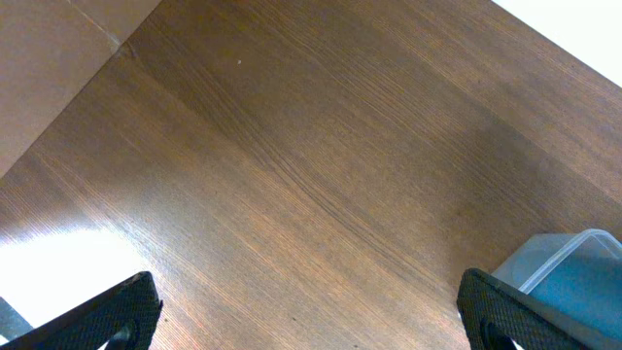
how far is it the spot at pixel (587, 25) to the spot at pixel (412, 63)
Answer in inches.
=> I'd say 9.4 inches.
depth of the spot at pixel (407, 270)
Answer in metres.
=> The spot at pixel (407, 270) sits about 0.439 metres away.
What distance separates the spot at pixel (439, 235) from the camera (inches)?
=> Somewhere near 17.5 inches.
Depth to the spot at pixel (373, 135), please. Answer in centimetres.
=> Close to 46.5 centimetres.
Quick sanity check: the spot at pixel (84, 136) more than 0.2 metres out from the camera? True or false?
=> True
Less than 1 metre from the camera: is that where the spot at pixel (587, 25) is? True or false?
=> True
